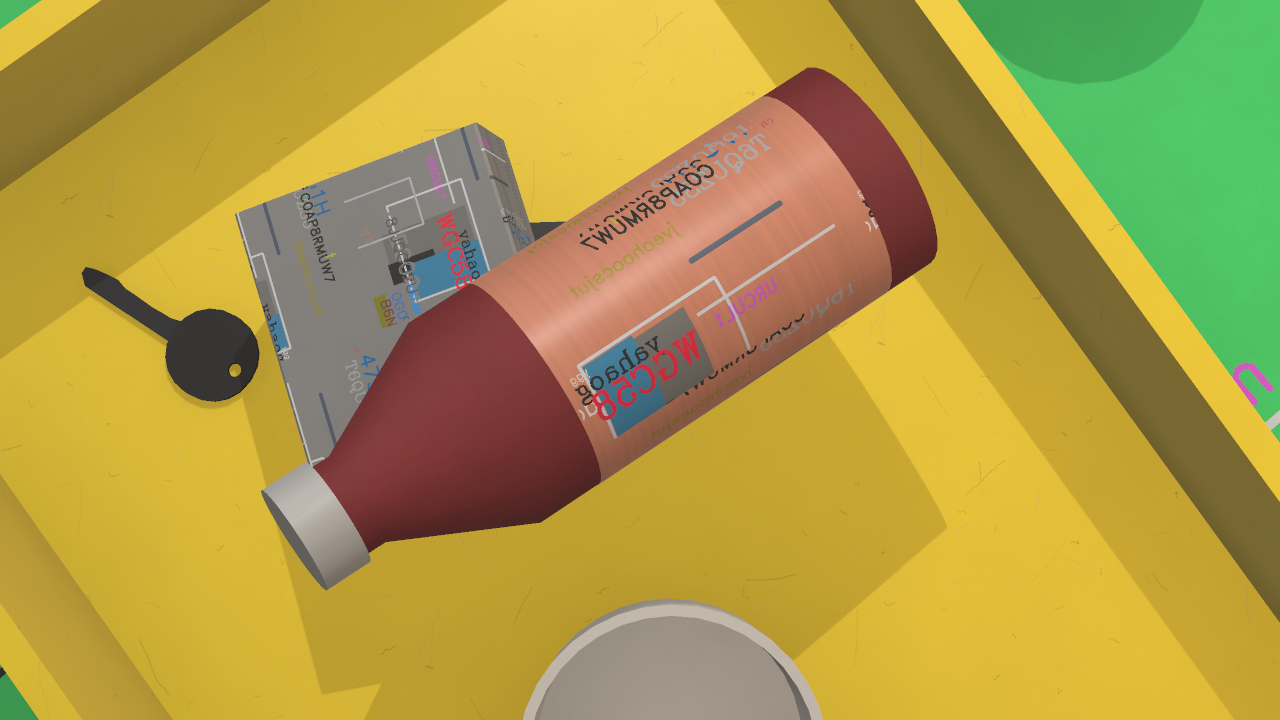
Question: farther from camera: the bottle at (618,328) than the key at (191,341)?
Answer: No.

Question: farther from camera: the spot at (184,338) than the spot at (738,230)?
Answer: Yes.

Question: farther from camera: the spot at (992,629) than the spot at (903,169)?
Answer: Yes.

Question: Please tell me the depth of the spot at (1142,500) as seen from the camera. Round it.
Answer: Approximately 89 centimeters.

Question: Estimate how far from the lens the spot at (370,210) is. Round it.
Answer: Approximately 82 centimeters.

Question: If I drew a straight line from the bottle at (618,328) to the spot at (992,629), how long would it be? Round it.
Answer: Approximately 20 centimeters.

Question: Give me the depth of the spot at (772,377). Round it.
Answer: Approximately 89 centimeters.

